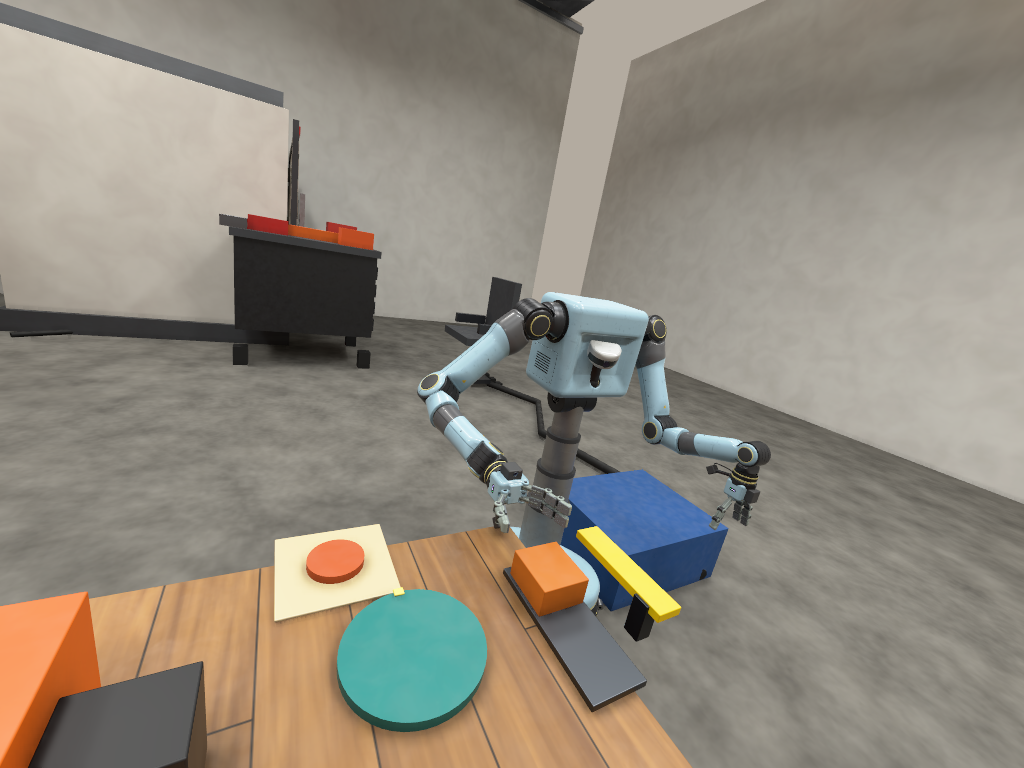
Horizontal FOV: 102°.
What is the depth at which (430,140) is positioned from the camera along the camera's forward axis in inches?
281.71

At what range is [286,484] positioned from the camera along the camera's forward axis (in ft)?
7.515

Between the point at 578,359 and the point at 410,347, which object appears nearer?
the point at 578,359

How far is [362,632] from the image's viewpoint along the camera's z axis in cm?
57.6

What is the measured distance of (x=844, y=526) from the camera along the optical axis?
2.964 m

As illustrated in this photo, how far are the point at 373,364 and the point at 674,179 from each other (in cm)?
652.9

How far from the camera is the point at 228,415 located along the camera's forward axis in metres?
2.943

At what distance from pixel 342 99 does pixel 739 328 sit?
23.483 feet

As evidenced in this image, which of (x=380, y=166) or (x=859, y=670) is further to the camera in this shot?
(x=380, y=166)

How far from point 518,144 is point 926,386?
23.705 feet

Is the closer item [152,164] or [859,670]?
[859,670]

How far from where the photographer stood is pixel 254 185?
13.996 feet

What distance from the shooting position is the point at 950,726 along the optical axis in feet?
5.152

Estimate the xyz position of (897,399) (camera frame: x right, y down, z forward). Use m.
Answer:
(4.560, 0.183, 4.895)

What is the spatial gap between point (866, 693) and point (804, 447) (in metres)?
3.492

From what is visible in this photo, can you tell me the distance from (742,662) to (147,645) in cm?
198.8

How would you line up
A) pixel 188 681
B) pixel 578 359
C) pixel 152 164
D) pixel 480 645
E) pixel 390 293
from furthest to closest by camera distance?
pixel 390 293 > pixel 152 164 > pixel 578 359 > pixel 480 645 > pixel 188 681

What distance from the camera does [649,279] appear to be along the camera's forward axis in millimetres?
8167

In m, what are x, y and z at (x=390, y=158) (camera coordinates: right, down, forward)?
(-2.044, -3.794, 6.961)

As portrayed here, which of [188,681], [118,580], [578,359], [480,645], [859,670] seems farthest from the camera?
[859,670]

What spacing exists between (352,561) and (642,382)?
1.063 meters

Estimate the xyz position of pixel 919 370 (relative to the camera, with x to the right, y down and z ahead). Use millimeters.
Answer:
(4659, -154, 4731)

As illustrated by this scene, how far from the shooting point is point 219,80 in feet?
12.883
